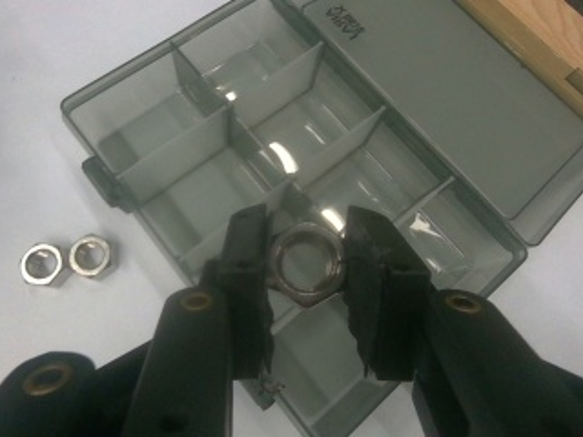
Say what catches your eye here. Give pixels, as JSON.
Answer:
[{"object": "smoky clear compartment box", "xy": [310, 155]}, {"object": "large steel hex nut", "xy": [301, 263]}]

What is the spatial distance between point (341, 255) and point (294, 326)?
0.12 meters

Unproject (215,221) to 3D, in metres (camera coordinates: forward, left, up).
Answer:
(0.216, 0.042, -0.001)

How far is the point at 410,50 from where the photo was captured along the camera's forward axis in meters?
0.26

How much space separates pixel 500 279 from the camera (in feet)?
0.61

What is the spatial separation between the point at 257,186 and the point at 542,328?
17.3 cm

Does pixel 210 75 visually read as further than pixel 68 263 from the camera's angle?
Yes

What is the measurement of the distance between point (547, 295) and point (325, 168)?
142 millimetres

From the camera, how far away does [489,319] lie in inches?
2.64

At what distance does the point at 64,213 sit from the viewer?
207 mm

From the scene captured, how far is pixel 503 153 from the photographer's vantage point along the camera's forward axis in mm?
244

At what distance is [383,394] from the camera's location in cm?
16.2

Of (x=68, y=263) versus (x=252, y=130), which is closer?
(x=68, y=263)

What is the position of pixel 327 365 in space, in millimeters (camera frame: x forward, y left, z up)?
(203, -18, -74)

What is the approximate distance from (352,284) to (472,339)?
31 mm

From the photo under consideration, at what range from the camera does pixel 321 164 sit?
20.7 centimetres

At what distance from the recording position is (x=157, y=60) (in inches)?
7.95

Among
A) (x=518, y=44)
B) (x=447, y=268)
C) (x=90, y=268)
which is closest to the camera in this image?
(x=90, y=268)
